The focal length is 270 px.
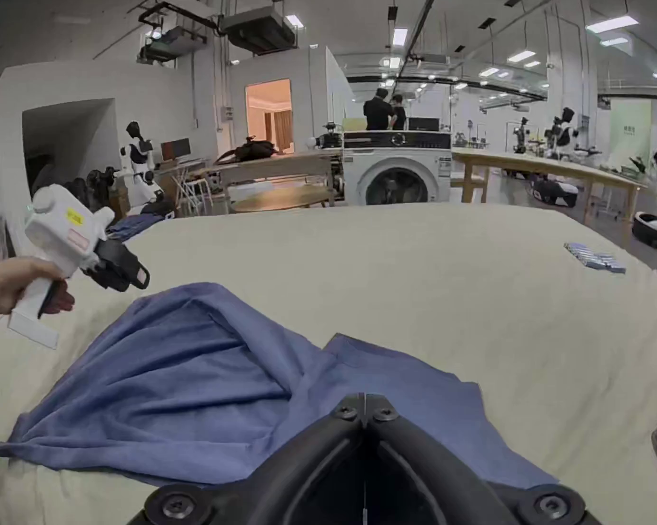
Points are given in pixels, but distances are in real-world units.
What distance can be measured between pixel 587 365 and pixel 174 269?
78.5 centimetres

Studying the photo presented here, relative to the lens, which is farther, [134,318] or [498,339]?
[134,318]

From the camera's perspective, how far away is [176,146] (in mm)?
4582

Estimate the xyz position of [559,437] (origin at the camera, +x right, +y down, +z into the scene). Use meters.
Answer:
(0.209, 0.163, 0.150)

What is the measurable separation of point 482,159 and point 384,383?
1441 mm

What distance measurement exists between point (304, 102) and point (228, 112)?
5.916 ft

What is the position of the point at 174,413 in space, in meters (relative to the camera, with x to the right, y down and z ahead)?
(-0.172, 0.158, 0.235)

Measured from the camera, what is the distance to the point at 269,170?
1.541 meters

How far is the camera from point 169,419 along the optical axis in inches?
8.94

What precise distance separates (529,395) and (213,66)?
690.3cm

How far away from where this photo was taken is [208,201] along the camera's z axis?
4.392 metres

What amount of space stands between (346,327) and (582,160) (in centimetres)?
457.2

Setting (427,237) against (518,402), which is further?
(427,237)

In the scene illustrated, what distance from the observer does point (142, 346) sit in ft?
1.075

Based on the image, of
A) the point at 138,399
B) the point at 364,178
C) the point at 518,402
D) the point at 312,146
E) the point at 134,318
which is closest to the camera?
the point at 518,402

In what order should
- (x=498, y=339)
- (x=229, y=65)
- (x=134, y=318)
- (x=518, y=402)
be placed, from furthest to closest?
1. (x=229, y=65)
2. (x=134, y=318)
3. (x=498, y=339)
4. (x=518, y=402)

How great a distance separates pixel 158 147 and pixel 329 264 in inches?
227.56

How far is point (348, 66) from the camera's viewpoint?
708.9 cm

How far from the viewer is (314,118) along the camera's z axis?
5635 millimetres

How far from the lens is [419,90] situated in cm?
667.6

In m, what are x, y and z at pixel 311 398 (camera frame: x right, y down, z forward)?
(-0.019, 0.124, 0.229)

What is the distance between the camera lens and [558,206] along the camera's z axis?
2.965m

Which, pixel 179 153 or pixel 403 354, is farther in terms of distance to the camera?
pixel 179 153
